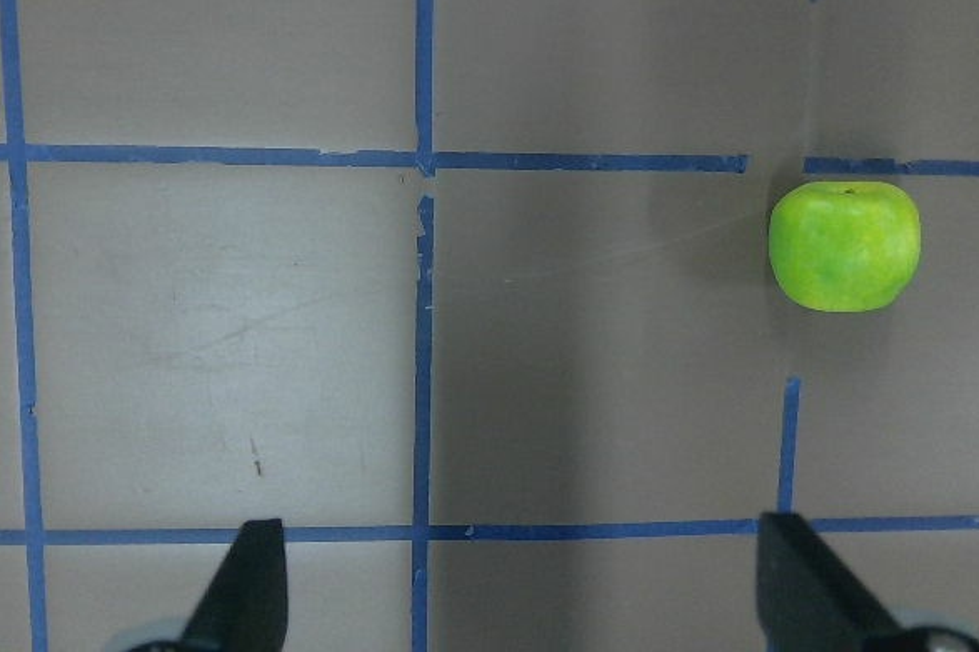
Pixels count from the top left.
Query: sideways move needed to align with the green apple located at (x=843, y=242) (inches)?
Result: right 7.6 inches
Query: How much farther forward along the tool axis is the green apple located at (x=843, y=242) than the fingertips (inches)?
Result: 10.4 inches
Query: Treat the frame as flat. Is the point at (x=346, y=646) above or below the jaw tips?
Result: below
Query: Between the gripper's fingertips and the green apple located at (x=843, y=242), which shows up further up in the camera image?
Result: the green apple located at (x=843, y=242)
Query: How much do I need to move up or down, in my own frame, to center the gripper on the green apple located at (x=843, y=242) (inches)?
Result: up 1.4 inches
